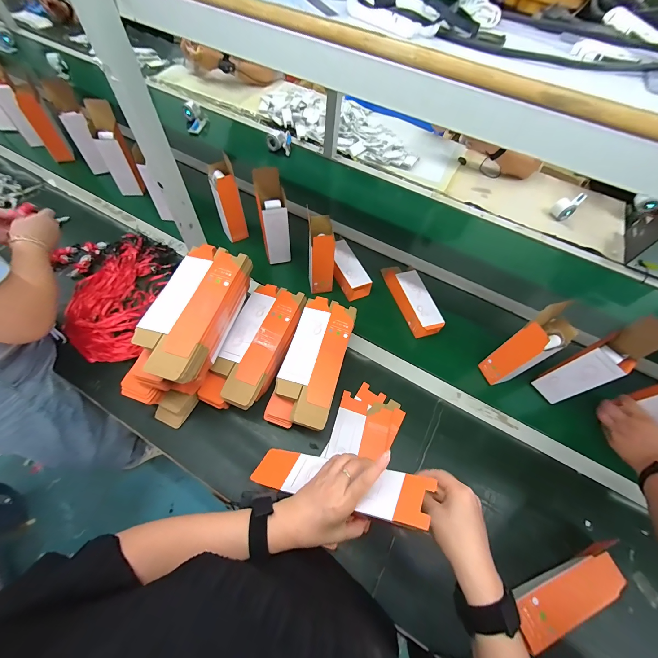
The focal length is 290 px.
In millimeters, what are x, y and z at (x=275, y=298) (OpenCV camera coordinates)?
(-123, -70, 666)

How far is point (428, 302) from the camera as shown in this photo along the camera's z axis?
752 mm

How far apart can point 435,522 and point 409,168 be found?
3.967 ft

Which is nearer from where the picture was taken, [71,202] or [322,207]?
[71,202]

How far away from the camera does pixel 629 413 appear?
1.969ft

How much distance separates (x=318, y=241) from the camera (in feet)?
2.15

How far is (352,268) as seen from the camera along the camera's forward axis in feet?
2.58

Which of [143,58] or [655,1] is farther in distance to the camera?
[143,58]

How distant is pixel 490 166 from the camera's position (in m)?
1.18

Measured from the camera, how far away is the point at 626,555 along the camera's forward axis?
53.8 centimetres

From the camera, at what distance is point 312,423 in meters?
0.55

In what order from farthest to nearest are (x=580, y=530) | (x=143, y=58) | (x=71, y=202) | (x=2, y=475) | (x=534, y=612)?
(x=143, y=58) → (x=2, y=475) → (x=71, y=202) → (x=580, y=530) → (x=534, y=612)

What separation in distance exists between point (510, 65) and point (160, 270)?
0.84 meters

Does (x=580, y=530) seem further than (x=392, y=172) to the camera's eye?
No

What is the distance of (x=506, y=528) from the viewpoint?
22.69 inches

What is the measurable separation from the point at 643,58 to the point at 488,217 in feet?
2.52

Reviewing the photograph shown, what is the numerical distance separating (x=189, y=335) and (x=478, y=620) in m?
0.52

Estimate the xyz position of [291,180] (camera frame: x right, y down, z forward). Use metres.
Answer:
(-0.163, -0.648, 1.260)

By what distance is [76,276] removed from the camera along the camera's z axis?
2.566 feet

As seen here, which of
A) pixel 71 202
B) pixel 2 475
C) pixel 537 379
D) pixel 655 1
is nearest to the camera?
pixel 655 1

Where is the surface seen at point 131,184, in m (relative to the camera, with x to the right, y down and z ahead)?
(-0.655, -0.480, 0.959)

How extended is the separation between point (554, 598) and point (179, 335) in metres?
0.74

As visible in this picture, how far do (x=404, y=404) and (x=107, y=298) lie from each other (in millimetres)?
778
